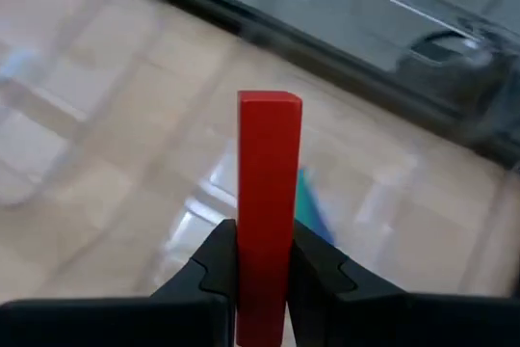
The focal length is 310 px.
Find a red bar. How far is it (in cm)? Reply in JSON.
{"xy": [267, 183], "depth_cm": 7.6}
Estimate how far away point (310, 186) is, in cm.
24.6
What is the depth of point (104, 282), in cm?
23.1
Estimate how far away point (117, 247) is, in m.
0.238
